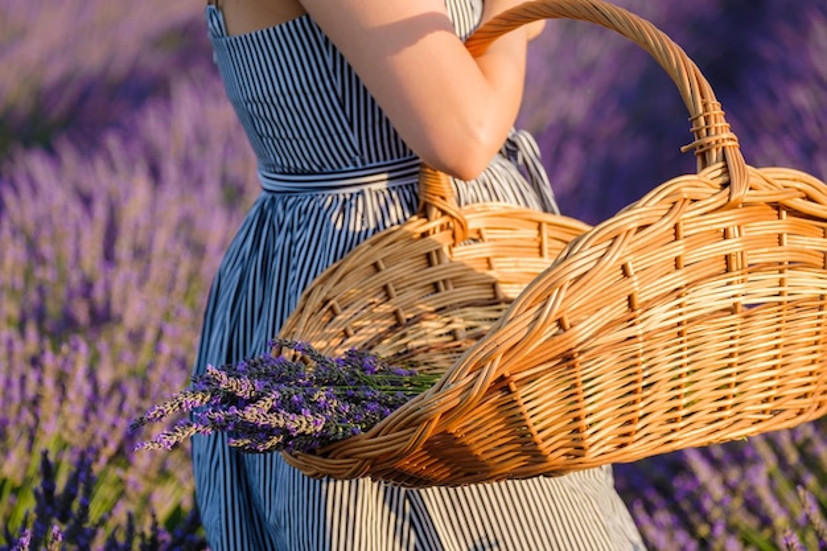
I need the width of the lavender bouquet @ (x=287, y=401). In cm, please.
Looks like 10.5 centimetres.
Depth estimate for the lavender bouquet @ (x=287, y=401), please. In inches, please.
The depth is 67.7 inches.
